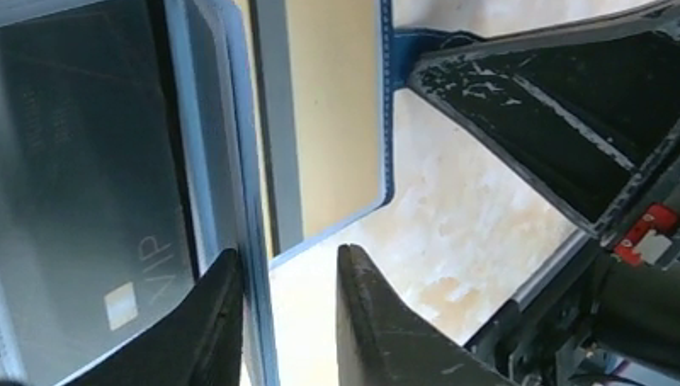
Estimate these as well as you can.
Q1. Estimate depth: the spot at column 84, row 281. I need it in cm.
A1. 17.2

Q2. Estimate depth: the spot at column 638, row 136. I need it in cm.
A2. 22.2

Q3. Estimate depth: the spot at column 266, row 174. I need it in cm.
A3. 20.7

Q4. Estimate depth: the spot at column 75, row 233. I need it in cm.
A4. 16.7

Q5. Estimate depth: the spot at column 546, row 186. I need it in cm.
A5. 23.3

Q6. Estimate depth: the spot at column 138, row 82. I need it in cm.
A6. 16.8

Q7. How far into the scene is the spot at column 522, row 165, counting from the camera? I need it in cm.
A7. 23.7

Q8. dist the spot at column 546, row 186 to the spot at column 138, row 82? I need it in cm.
A8. 13.1

